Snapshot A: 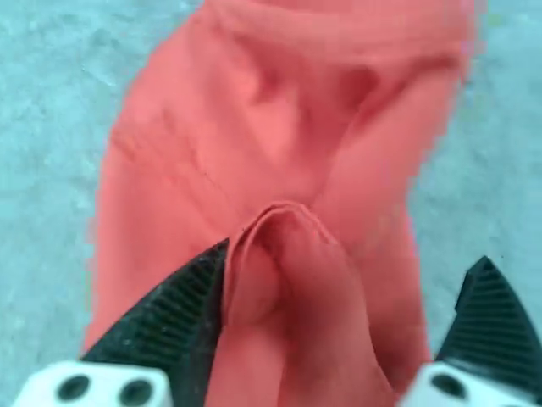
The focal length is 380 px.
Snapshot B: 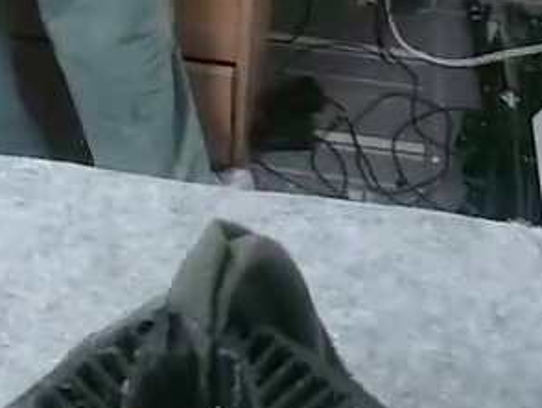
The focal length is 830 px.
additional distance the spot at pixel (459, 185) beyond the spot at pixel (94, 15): 15 inches
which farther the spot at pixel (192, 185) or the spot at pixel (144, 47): The spot at pixel (144, 47)
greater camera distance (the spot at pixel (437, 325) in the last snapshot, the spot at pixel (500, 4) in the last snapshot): The spot at pixel (500, 4) in the last snapshot
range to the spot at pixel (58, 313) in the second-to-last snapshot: 6 inches
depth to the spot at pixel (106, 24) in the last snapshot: 34 inches
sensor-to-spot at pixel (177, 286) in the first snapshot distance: 4 inches
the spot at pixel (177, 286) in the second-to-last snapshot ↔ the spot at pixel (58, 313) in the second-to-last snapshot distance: 4 inches
